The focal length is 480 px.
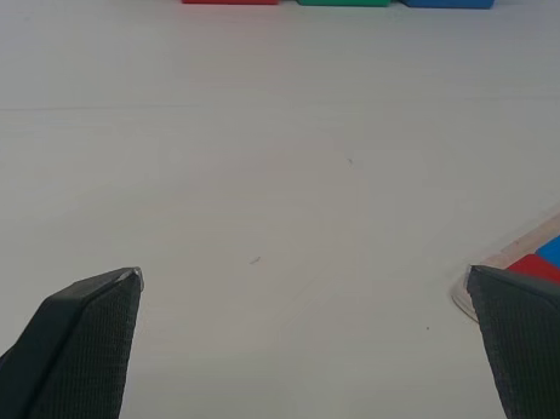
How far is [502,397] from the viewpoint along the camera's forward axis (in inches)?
3.49

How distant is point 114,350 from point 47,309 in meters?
0.016

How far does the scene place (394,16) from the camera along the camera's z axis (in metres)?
0.484

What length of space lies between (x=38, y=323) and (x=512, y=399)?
81mm

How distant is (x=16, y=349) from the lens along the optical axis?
6.4cm

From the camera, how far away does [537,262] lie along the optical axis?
180 millimetres

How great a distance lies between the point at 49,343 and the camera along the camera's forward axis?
0.213 ft

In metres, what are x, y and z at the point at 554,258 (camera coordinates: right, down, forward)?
(0.104, 0.019, 0.182)

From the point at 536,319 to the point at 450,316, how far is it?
0.097 metres

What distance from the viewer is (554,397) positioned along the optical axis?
0.073m

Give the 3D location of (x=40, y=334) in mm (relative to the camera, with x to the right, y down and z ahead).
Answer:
(-35, 18, 67)

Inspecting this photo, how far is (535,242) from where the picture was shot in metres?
0.203

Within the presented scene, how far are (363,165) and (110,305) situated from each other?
0.184 m

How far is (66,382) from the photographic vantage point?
6.4cm

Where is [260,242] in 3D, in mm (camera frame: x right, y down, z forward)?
(-8, 14, 193)

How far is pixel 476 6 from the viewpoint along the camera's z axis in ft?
1.732
